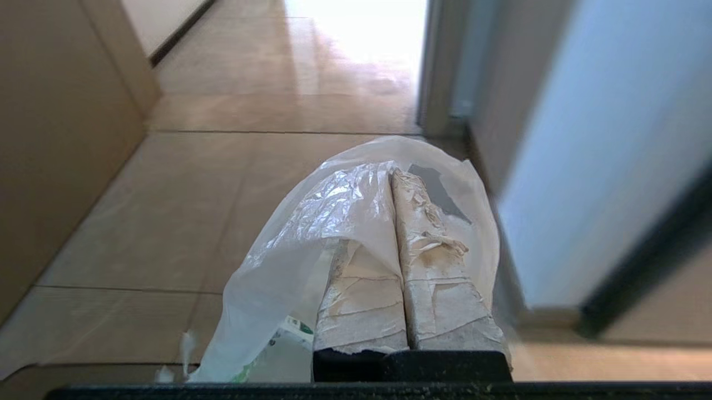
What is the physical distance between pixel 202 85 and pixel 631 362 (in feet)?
5.263

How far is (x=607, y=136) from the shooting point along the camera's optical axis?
0.485 metres

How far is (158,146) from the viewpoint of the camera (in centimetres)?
118.9

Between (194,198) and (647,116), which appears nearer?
(647,116)

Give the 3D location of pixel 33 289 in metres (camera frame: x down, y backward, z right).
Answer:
(0.203, -0.827, -0.743)

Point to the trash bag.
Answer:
(312,233)

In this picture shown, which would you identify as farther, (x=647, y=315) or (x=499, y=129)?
(x=499, y=129)

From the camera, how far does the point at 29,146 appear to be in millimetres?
818

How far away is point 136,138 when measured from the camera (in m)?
1.177

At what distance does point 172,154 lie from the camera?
1.159 m

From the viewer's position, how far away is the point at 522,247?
0.748 meters

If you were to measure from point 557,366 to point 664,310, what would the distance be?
210 mm

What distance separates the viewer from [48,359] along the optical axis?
28.34 inches

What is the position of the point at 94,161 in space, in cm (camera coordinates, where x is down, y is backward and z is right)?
(-11.2, -100.6, -73.3)

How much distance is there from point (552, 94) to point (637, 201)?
0.243 meters

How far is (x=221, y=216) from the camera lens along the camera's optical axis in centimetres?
97.3

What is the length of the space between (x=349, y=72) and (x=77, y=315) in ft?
4.015
